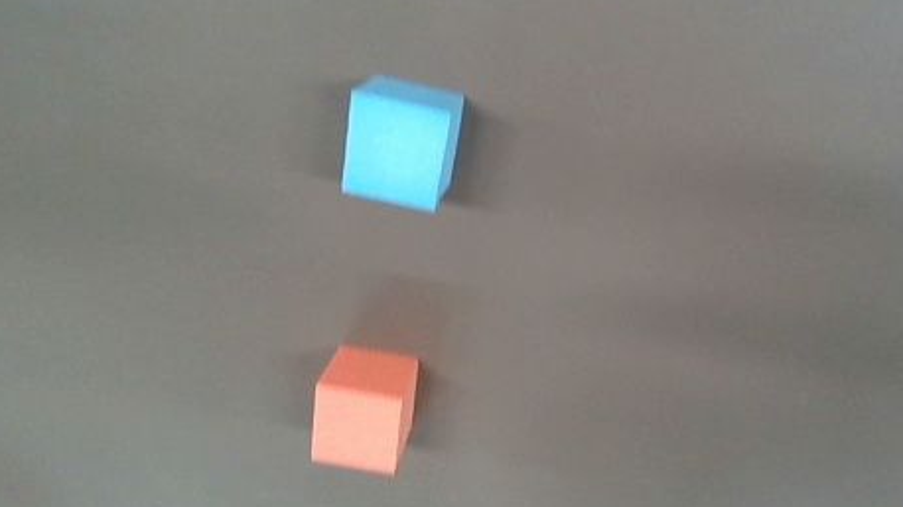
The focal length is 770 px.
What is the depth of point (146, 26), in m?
0.487
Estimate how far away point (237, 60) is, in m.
0.495
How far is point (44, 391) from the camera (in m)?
0.595
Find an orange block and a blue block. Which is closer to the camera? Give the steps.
Orange block: pixel (367, 409), depth ≈ 52.4 cm
Blue block: pixel (403, 144), depth ≈ 45.6 cm
Comparison: 45.6 < 52.4
Closer to the camera: blue block
